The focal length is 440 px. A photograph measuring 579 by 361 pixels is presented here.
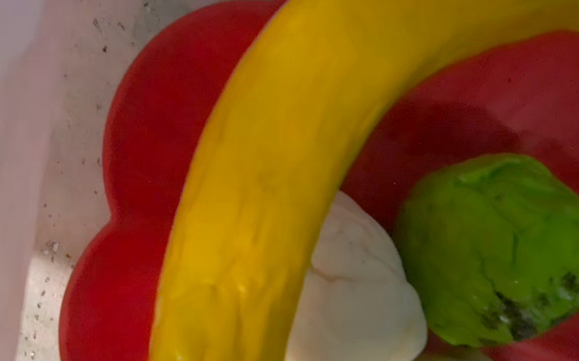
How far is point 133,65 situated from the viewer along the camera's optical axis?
14.7 cm

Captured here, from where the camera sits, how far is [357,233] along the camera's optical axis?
0.157 meters

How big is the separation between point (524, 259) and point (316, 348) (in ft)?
0.230

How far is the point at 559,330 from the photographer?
8.56 inches

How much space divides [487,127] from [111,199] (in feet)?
0.536

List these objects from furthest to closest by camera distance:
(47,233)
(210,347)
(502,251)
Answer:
(47,233) > (502,251) > (210,347)

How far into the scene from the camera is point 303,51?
0.075 m

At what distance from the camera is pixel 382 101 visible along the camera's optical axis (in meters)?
0.080

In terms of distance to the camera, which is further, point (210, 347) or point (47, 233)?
point (47, 233)

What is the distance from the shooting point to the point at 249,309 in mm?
65

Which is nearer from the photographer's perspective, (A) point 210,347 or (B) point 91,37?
(A) point 210,347

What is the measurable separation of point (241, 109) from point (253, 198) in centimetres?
1.4

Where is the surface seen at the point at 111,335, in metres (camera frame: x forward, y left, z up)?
(0.151, 0.067, -0.054)

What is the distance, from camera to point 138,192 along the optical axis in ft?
0.509

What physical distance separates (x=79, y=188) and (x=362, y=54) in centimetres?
15.6

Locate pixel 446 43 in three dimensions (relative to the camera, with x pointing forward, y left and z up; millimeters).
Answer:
(86, -25, 21)

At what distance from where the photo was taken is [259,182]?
0.069 meters

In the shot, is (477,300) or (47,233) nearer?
(477,300)

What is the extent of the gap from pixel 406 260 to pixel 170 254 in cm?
12.3

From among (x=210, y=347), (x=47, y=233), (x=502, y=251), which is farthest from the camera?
(x=47, y=233)

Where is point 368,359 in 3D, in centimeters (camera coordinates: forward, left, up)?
(14.9, -2.6, -5.7)

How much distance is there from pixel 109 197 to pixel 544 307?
0.478 feet

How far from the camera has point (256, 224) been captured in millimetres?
67
